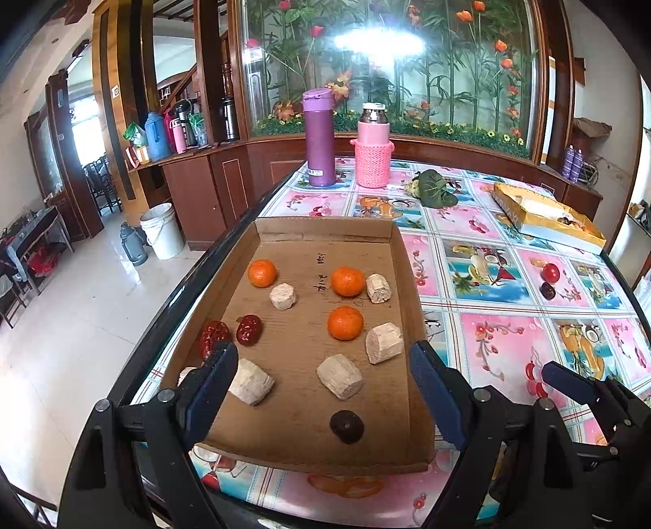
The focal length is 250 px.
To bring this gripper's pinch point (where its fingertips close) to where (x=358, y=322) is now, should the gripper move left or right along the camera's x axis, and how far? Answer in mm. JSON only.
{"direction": "right", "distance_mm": 30}

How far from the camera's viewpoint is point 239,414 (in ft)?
0.568

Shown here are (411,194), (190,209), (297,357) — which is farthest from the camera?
(190,209)

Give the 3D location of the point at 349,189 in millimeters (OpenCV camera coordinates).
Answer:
(54, -181, 515)

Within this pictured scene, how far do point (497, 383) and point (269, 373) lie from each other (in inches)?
8.33

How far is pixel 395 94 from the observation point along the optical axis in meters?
1.072

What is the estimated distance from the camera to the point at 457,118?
1072 mm

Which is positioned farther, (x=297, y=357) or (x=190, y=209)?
(x=190, y=209)

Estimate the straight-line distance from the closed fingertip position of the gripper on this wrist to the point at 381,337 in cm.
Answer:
8.1

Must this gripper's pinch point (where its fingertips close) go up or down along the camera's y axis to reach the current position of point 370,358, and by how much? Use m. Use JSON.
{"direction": "down", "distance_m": 0.038}

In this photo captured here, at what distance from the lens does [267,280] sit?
28.0 centimetres

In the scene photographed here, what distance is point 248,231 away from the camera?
0.337 m

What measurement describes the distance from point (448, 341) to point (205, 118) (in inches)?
66.31

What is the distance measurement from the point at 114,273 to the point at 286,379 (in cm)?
227.0

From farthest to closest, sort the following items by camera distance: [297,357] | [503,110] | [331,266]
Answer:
[503,110]
[331,266]
[297,357]

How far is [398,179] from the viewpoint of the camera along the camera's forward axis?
55.4 cm

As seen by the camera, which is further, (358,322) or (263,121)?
(263,121)

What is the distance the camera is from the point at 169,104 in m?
1.335

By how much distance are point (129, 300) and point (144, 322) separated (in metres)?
0.328

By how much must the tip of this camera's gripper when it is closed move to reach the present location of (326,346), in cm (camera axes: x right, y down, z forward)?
(0.3, 3.2, 9.2)

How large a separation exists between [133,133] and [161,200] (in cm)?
65.9

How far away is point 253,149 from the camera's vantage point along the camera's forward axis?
1324mm

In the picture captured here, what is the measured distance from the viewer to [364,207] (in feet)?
1.459

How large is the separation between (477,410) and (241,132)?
161.7cm

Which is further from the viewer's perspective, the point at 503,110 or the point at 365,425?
the point at 503,110

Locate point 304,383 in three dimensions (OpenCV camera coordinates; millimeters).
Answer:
(-17, 92, 195)

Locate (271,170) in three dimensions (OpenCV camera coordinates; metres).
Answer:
(-0.322, -0.628, 1.401)
